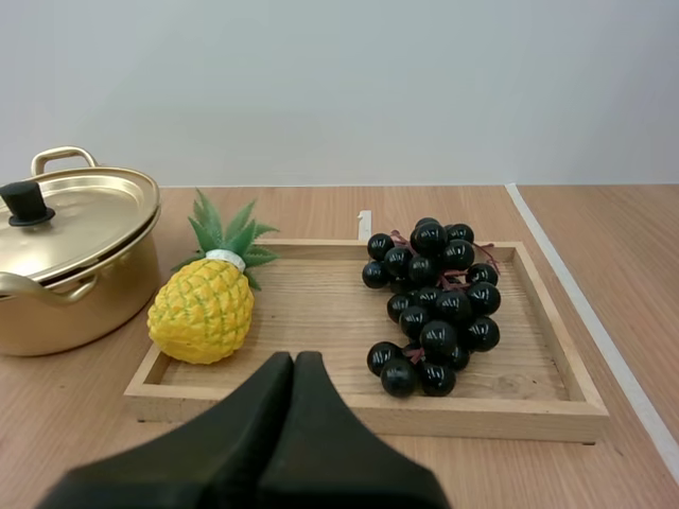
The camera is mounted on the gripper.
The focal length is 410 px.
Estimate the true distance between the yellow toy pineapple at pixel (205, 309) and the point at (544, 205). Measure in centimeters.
That's roughly 36.1 cm.
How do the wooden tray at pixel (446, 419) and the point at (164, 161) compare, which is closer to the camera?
The wooden tray at pixel (446, 419), it seems.
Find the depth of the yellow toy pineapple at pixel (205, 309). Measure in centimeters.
About 23.2 cm from the camera.
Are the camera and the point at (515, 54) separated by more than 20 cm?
yes
